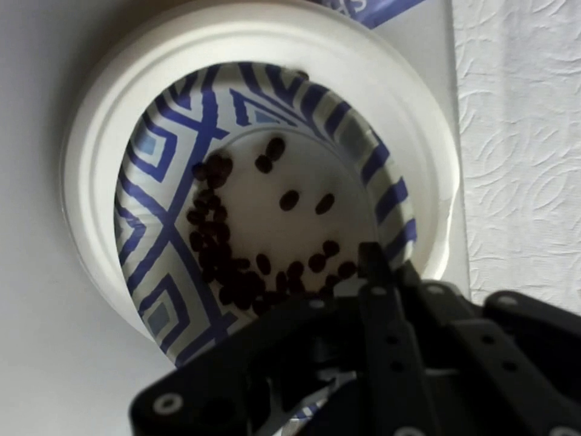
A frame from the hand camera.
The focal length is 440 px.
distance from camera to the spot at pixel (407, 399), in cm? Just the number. 7.7
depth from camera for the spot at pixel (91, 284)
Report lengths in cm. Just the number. 29.7
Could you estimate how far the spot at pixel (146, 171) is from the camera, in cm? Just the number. 20.0
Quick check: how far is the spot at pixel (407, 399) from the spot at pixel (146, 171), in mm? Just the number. 158
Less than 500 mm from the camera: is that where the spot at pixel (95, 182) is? Yes.
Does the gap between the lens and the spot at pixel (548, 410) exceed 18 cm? No.
